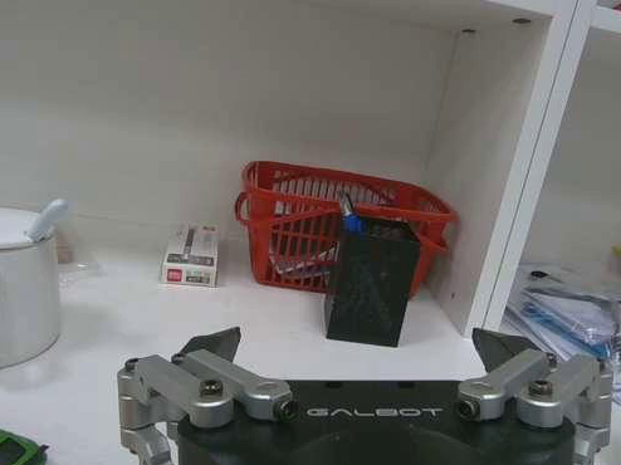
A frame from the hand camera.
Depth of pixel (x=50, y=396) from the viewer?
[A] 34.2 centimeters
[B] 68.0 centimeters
[A]

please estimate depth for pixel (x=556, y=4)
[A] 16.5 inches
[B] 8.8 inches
[A]

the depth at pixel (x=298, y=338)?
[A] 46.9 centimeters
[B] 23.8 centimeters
[A]

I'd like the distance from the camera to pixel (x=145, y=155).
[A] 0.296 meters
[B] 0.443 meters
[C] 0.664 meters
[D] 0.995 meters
[C]

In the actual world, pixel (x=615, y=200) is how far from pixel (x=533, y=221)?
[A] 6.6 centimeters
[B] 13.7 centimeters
[B]

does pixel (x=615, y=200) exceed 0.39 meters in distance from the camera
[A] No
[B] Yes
[B]

